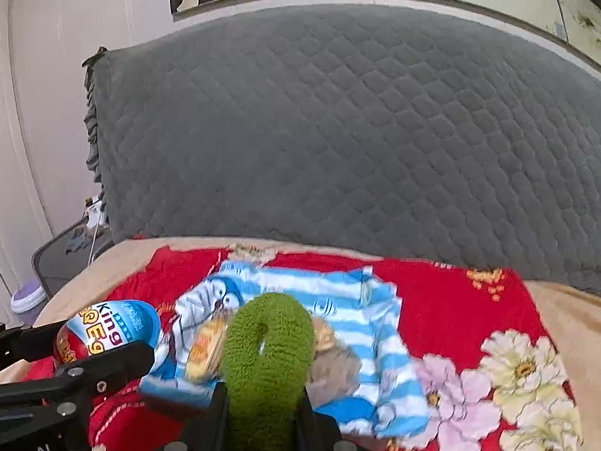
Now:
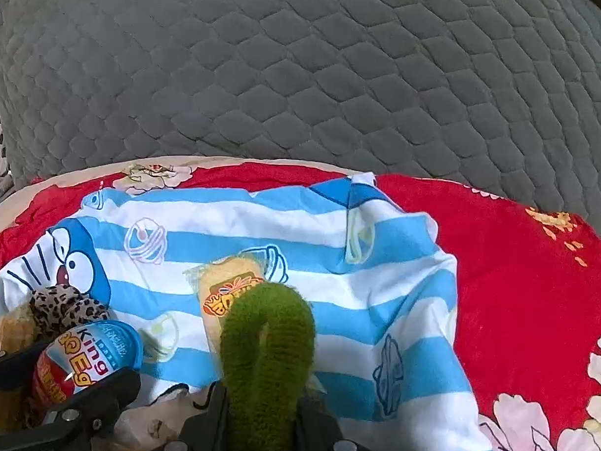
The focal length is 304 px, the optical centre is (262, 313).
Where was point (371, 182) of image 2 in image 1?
[371, 270]
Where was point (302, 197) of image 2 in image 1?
[343, 277]
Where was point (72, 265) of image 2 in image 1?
[226, 300]
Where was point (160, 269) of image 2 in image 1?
hidden
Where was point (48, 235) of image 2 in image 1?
[208, 282]
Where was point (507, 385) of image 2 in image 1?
[432, 350]
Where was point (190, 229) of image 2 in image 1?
[294, 289]
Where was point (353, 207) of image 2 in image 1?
[364, 282]
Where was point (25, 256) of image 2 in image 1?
[196, 292]
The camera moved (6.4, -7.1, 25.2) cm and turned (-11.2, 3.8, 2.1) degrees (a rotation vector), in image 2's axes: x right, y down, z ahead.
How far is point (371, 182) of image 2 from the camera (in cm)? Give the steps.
Same point in image 1: (371, 270)
Lens distortion: too large to triangulate
Depth by eye ≈ 14.9 cm
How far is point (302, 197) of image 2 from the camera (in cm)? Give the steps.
Same point in image 1: (343, 277)
Lens distortion: too large to triangulate
Depth by eye ≈ 17.7 cm
